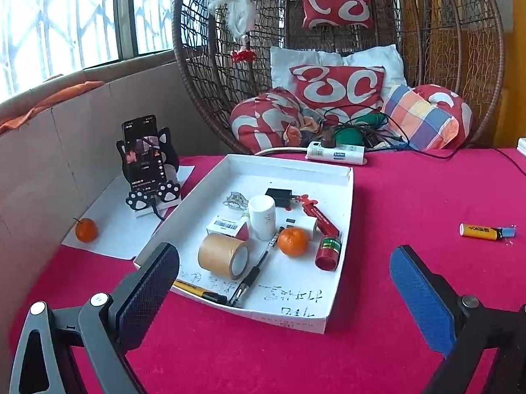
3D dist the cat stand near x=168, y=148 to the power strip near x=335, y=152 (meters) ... 0.35
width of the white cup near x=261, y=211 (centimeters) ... 4
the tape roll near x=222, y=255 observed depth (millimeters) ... 280
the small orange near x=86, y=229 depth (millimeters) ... 342
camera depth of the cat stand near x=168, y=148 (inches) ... 19
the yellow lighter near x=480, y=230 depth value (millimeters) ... 305
